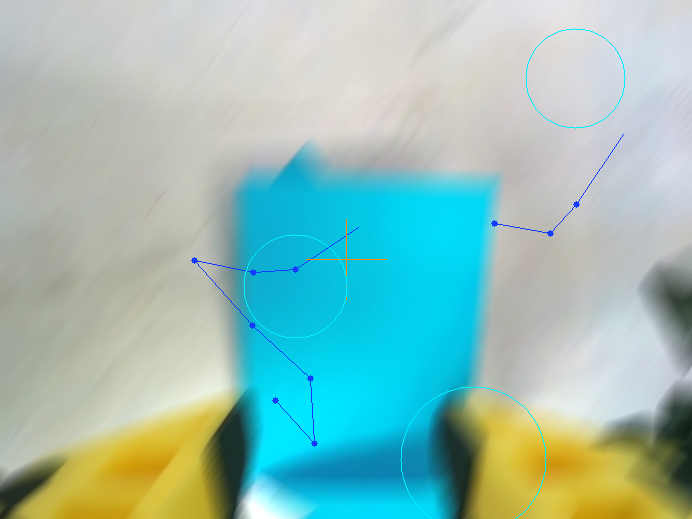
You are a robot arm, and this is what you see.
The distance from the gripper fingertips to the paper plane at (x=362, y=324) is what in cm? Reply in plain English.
That's about 5.6cm.
